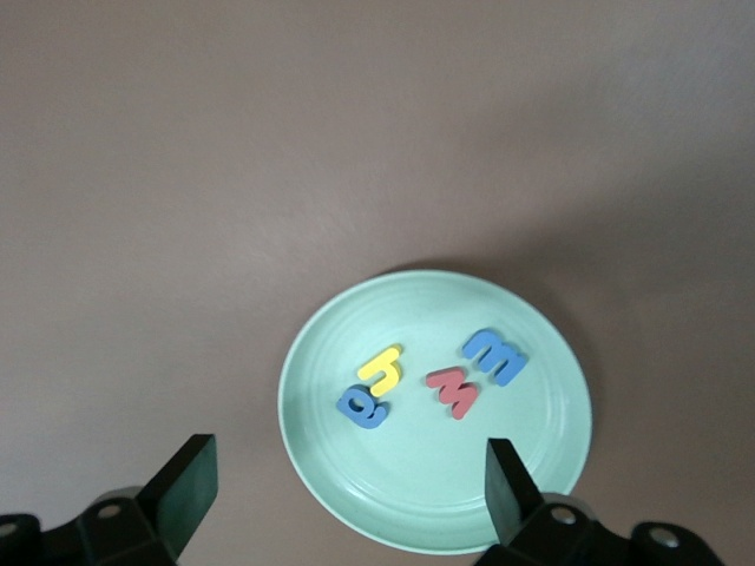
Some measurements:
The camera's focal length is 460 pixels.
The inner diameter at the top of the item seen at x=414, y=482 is 19.0 cm.
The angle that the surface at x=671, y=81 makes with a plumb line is 90 degrees.
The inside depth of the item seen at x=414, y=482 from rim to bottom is 1.9 cm.
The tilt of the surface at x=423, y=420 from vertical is 87 degrees.
